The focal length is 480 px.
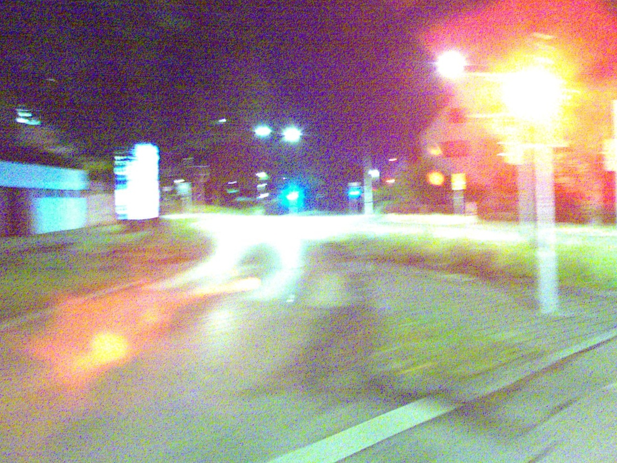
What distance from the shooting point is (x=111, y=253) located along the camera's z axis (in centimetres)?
1418

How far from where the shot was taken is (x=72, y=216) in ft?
91.8

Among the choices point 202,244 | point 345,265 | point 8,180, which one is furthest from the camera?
point 8,180

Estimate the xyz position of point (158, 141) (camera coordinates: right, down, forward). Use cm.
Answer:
(-510, -297, 1642)

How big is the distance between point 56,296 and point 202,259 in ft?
18.9

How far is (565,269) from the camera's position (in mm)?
8809

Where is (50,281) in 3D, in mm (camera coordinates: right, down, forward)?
(-3766, 693, 7234)

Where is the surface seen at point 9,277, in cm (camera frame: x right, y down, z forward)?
(-426, 62, 706)

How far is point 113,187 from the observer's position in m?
32.8

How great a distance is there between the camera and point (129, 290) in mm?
8222

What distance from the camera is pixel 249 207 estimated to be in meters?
74.5

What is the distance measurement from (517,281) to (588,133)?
15649mm

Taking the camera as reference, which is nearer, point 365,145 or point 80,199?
point 80,199

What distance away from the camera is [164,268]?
1088cm

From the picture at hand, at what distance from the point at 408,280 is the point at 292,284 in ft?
7.25

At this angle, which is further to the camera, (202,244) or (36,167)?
(36,167)

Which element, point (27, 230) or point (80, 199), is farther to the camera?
point (80, 199)

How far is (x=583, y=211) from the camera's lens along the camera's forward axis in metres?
26.6

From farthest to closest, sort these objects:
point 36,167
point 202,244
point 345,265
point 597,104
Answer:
point 36,167 > point 597,104 > point 202,244 > point 345,265

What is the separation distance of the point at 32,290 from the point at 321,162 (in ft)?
201

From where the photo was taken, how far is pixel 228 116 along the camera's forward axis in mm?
15891

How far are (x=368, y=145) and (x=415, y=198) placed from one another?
22.8m

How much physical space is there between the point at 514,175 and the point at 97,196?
105ft
